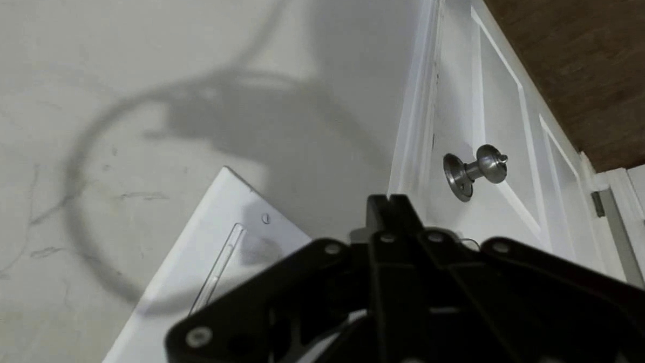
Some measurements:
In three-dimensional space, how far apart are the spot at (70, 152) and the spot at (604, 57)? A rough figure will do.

154 cm.

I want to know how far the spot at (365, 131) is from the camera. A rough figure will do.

39 cm.

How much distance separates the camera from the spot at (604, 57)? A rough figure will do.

128 cm.

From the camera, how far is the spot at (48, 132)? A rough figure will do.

18 cm.

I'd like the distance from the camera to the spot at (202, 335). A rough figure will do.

8 cm.

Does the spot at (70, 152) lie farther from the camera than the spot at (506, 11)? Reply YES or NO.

NO.

